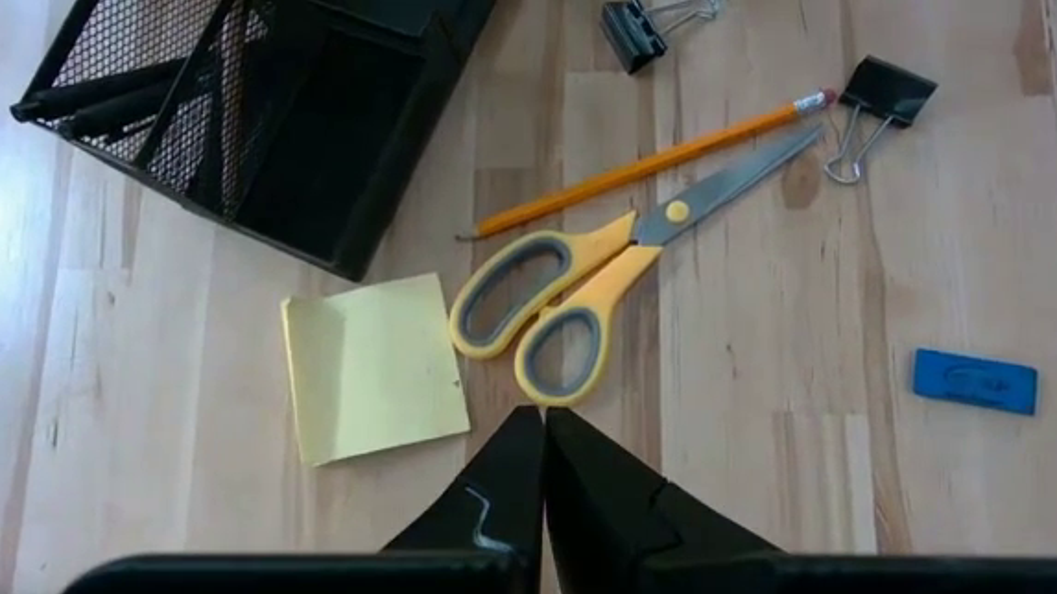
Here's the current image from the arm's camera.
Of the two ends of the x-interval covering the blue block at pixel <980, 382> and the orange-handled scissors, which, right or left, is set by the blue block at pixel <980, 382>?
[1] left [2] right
[2] right
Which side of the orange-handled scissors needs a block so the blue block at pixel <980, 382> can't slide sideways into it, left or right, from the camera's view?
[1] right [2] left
[1] right
